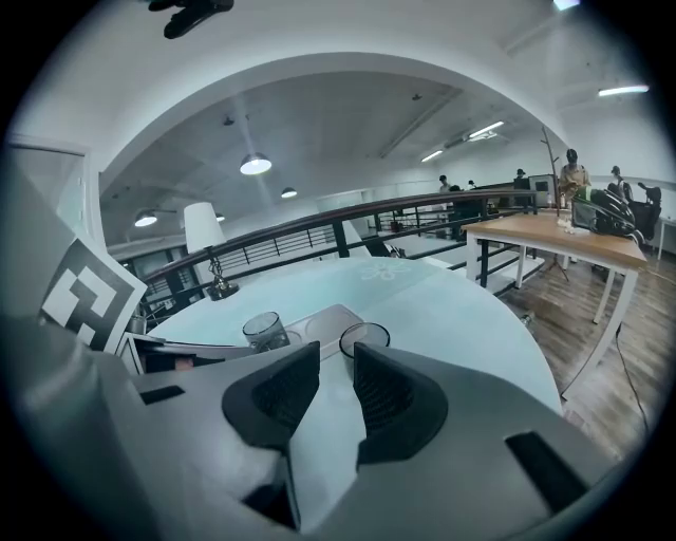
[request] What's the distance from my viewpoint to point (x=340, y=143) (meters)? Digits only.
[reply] 4.005
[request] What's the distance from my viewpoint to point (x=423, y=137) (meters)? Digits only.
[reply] 3.844
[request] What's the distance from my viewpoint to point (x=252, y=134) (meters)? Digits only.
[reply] 2.687
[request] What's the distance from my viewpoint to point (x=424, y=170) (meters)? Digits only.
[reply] 5.092
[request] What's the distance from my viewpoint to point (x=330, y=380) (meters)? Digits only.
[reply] 0.159
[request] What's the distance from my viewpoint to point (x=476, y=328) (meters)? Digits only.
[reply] 0.176
